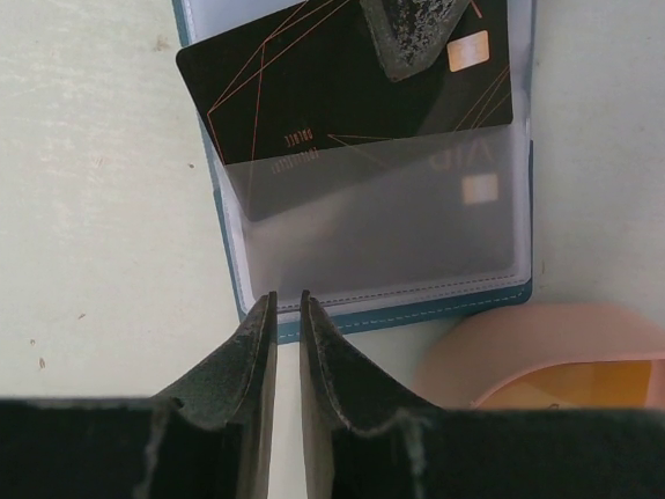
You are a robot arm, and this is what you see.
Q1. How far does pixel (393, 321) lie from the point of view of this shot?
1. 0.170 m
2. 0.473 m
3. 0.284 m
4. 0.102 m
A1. 1

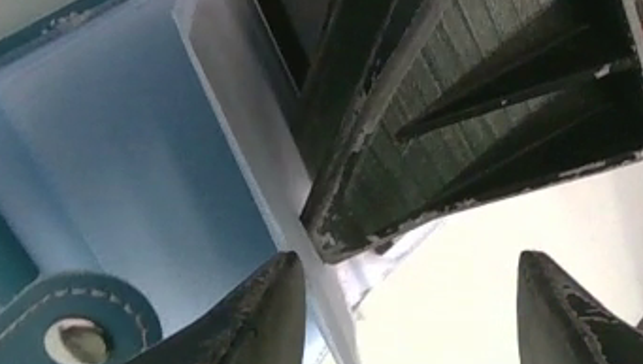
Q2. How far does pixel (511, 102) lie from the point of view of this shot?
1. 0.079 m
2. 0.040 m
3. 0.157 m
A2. 3

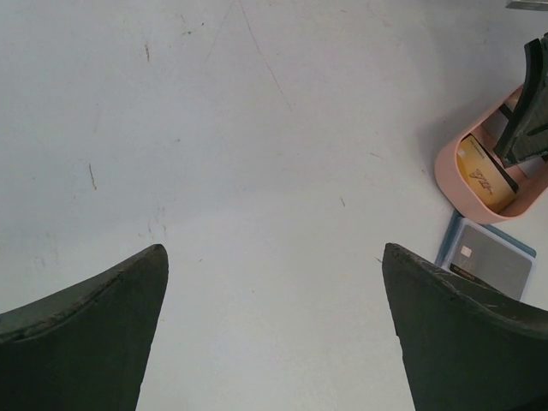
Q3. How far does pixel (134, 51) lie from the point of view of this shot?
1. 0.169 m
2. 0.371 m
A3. 2

